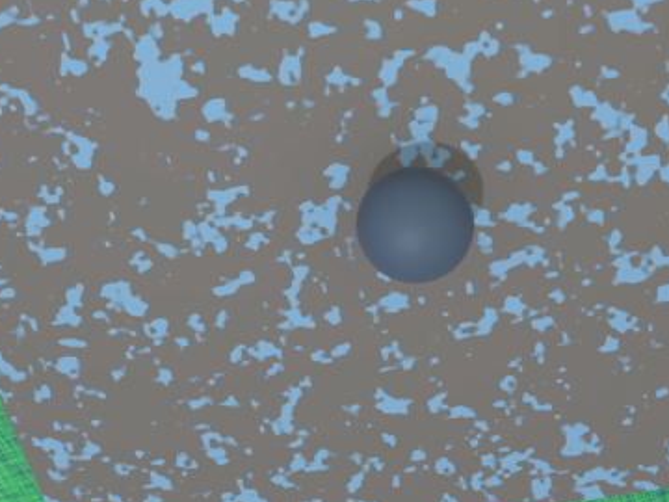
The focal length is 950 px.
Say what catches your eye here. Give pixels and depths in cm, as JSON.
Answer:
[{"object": "ball", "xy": [415, 224], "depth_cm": 30.2}]

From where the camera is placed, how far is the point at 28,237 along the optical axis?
35.1 cm

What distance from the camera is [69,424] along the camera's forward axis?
1.273ft

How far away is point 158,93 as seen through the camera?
0.32 m

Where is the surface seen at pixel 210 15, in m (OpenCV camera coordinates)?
(-0.041, -0.078, 0.312)

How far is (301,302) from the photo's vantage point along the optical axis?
35.9cm

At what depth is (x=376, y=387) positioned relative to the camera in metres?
0.38

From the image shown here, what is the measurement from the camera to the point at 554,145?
12.94 inches

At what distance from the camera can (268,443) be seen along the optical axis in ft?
1.28

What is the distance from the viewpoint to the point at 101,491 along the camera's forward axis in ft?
1.32
